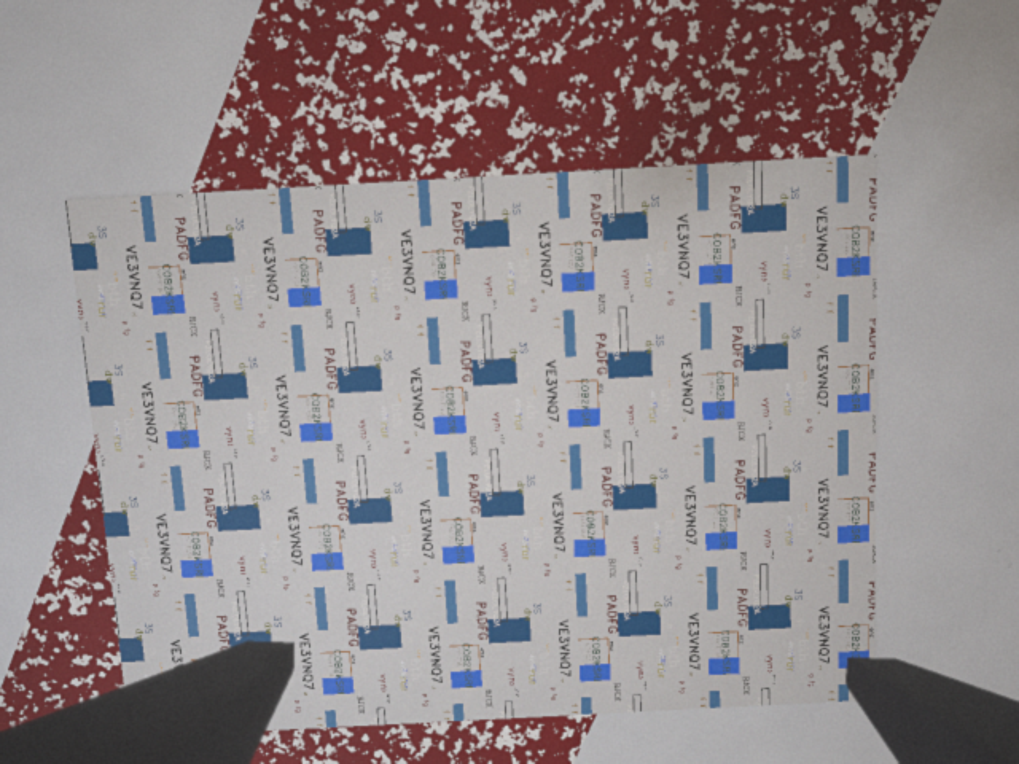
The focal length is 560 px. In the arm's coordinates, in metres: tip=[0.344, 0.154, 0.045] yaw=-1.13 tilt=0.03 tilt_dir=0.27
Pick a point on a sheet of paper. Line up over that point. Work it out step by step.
Sheet of paper: at (494, 436)
Where the gripper would land: (534, 464)
Gap right in the picture ≈ -0.015 m
Gap up in the picture ≈ 0.009 m
Picture right, in the arm's axes = (cos(yaw), sin(yaw)) = (cos(-1.13), sin(-1.13)) = (0.427, -0.904)
Picture up, in the arm's axes = (-sin(yaw), cos(yaw)) = (0.904, 0.427)
Move = gap right * picture right + gap up * picture up = -0.015 * (0.427, -0.904) + 0.009 * (0.904, 0.427) = (0.002, 0.017) m
Target = tip + move = (0.344, 0.154) + (0.002, 0.017) = (0.346, 0.171) m
Distance to move = sqrt(0.002^2 + 0.017^2) = 0.017 m
Lined up before moving (within 0.02 m)? 0.017 < 0.02, so yes
